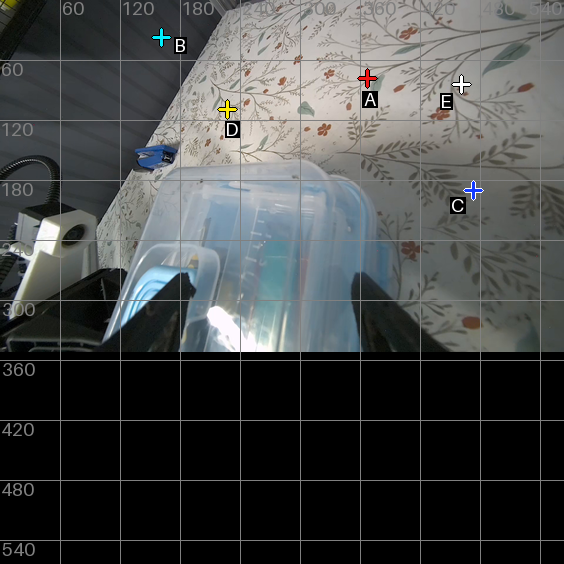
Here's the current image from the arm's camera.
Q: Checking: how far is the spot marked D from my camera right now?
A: roughly 38.7 centimeters
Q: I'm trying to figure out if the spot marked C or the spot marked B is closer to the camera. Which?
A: the spot marked C
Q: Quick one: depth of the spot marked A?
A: roughly 23.1 centimeters
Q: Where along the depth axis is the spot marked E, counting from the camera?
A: roughly 17.4 centimeters
